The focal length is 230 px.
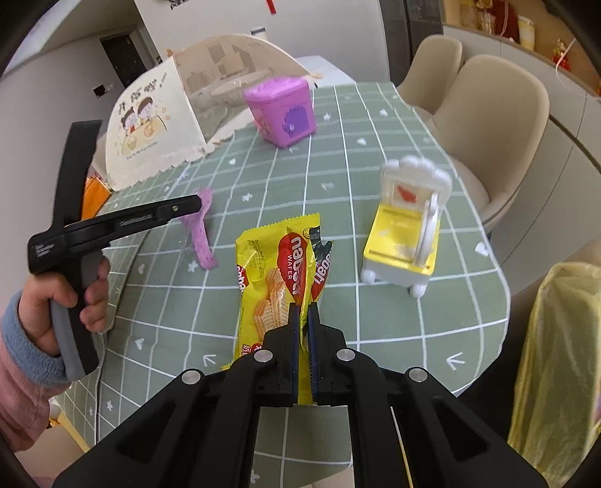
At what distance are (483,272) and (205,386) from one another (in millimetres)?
214

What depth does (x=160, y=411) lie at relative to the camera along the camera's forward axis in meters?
0.047

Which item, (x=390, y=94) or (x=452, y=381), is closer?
(x=452, y=381)

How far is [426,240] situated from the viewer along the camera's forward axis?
0.429 feet

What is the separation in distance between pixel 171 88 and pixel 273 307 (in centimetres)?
49.5

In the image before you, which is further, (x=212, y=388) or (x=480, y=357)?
(x=480, y=357)

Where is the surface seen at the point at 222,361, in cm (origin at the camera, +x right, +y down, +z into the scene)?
(-6.6, 9.1, 17.1)

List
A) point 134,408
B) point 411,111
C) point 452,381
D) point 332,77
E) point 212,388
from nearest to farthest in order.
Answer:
point 212,388
point 452,381
point 134,408
point 411,111
point 332,77

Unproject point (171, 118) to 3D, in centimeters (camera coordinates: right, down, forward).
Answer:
(-26.5, -27.5, 36.3)

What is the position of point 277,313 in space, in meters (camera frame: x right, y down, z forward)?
(-0.013, 0.034, 0.127)

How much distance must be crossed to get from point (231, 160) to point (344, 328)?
304 mm

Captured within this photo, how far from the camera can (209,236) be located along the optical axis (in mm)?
254

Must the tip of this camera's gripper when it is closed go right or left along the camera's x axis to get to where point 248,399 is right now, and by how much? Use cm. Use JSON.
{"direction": "left", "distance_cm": 1.7}

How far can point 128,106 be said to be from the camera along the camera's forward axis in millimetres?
359

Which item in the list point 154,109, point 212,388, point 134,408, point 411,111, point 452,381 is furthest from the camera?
point 154,109

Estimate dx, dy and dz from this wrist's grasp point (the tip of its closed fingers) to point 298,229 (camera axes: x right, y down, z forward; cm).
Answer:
(-0.2, -5.2, 1.9)

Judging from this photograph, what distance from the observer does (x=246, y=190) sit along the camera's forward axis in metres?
0.284

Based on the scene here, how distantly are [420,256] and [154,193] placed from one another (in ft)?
1.392

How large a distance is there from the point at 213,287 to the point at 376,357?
0.522 feet

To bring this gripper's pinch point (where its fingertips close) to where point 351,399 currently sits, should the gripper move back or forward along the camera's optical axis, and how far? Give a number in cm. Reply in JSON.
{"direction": "back", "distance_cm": 6.7}

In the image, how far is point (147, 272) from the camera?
250mm

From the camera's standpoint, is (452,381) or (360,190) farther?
(360,190)

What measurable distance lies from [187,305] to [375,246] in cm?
18.4

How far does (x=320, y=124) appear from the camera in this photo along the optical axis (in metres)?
0.340

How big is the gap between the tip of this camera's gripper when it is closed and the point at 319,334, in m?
0.035

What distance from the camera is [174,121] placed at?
365 mm

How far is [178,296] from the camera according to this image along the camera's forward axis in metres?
0.219
